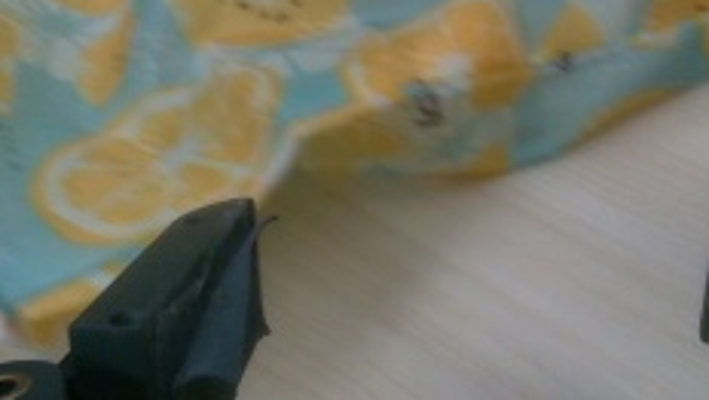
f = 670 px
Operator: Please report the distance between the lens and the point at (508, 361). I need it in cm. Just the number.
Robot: 13.6
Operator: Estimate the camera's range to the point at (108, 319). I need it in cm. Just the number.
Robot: 6.7
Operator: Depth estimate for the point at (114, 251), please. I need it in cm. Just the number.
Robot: 14.3
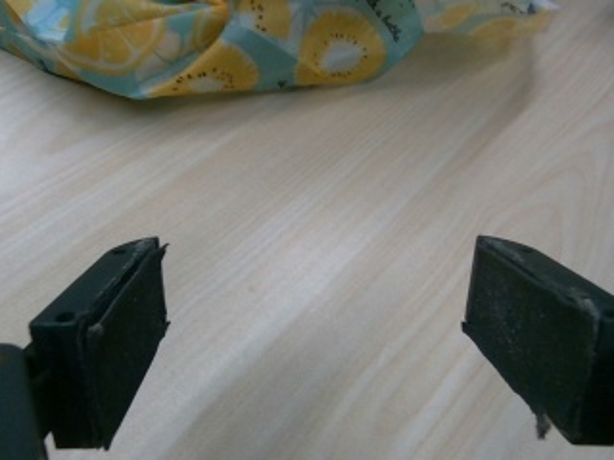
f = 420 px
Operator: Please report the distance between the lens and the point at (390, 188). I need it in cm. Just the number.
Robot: 18.8
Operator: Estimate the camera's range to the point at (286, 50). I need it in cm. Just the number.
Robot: 18.9
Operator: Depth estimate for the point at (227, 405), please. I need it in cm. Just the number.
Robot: 12.8
